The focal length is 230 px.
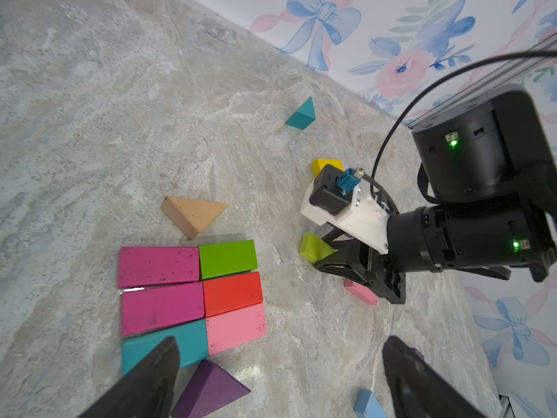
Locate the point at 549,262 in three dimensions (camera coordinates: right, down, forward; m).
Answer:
(0.205, 0.037, 0.172)

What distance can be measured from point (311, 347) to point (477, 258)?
19.1cm

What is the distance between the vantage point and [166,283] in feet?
0.638

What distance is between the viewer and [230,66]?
331 millimetres

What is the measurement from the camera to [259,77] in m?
0.361

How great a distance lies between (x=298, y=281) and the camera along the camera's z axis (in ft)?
0.959

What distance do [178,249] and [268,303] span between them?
0.113 metres

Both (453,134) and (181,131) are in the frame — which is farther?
(181,131)

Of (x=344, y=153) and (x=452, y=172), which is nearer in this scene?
(x=452, y=172)

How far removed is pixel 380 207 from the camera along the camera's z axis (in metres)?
0.244

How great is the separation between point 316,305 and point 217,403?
154 millimetres

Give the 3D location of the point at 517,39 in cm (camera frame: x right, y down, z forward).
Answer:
(52.8, -35.1, 51.2)

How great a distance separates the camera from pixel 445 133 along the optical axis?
6.52 inches

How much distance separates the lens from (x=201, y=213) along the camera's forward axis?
21.3 centimetres

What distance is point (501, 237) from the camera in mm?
172

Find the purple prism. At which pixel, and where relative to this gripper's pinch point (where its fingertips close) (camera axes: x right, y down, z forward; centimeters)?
(209, 391), offset (-5.4, 7.7, 8.1)

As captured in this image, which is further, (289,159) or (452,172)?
(289,159)

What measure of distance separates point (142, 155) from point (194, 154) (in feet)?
0.166
